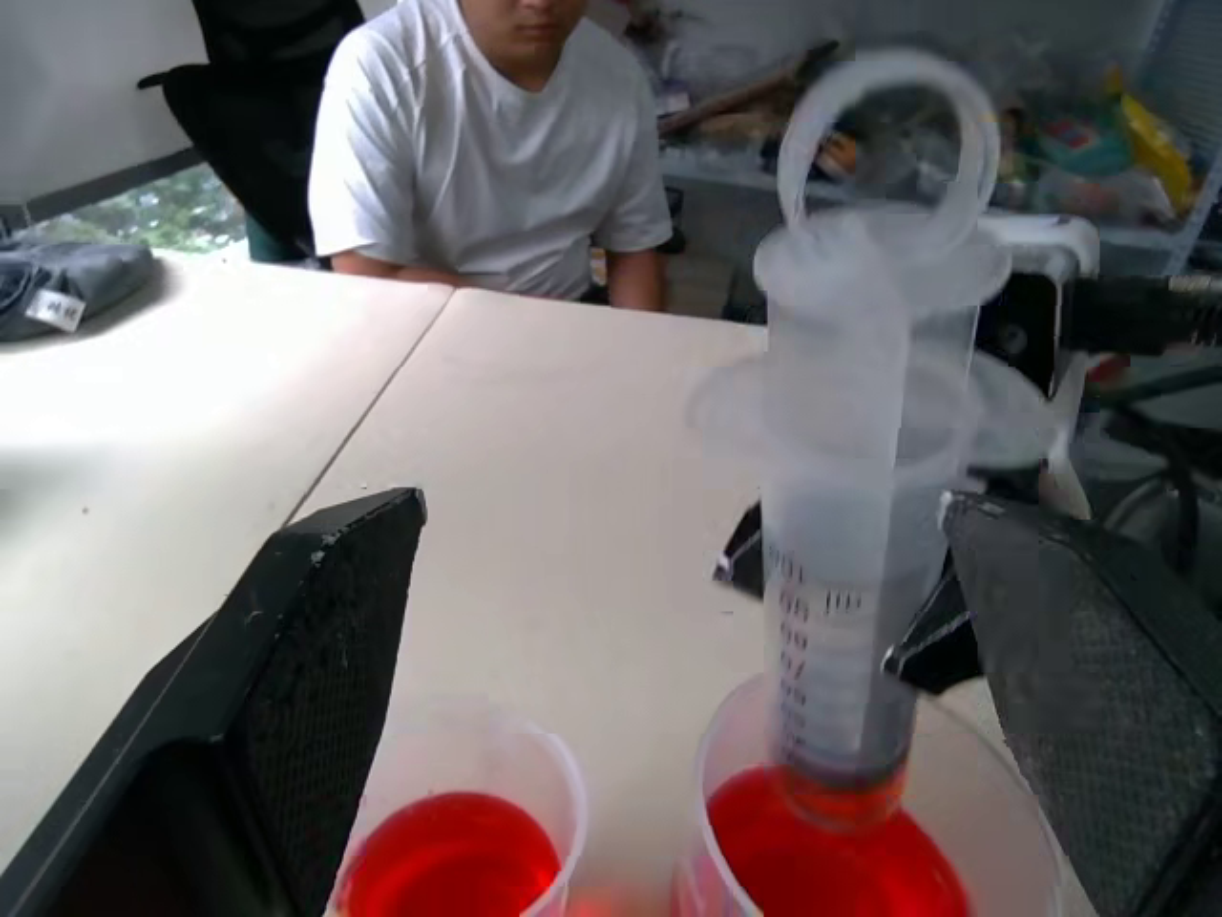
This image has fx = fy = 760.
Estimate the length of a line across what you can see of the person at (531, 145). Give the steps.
Real span ≈ 46.0 cm
Opposite edges: (317, 122), (659, 160)
Span in pixels = √((659 − 317)² + (160 − 122)²) = 344 px
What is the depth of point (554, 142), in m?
0.962
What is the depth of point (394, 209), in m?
0.900
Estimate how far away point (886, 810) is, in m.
0.191
